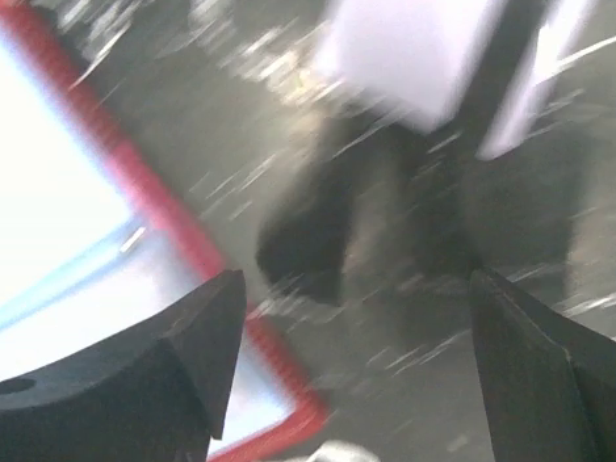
Question: please estimate depth for point (407,274)
I need it in centimetres.
Answer: 15.6

Question: What's the z-distance of point (172,243) from the camera? I need it in centimetres.
Answer: 16.6

Question: Could you figure out which of point (63,394) and point (374,235) is farther away?
Answer: point (374,235)

Question: Using depth, how far is point (369,387) from point (374,235)? I need it in centimetres.
Answer: 4.9

Question: How long would a straight line from point (63,394) to point (172,243) be? I need it in centimetres.
Answer: 9.5

Question: Range to point (57,316)? I need it in centimetres.
Answer: 17.9

Question: How far from the camera would you say point (369,387) is? I need it in centimetres.
Answer: 17.2

Question: Let me know whether point (92,129) is farther from the camera than 10 cm.
Answer: Yep.

